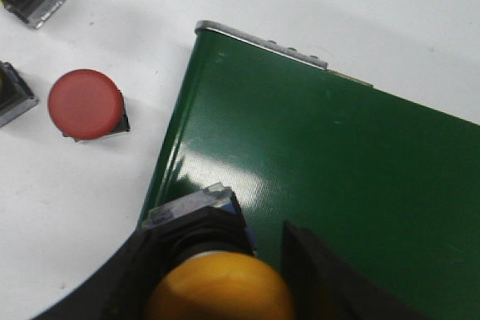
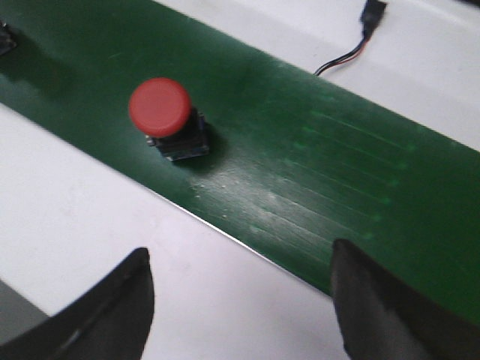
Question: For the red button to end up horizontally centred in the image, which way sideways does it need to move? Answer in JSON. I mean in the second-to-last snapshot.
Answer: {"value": "right"}

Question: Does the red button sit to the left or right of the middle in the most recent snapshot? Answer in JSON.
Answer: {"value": "left"}

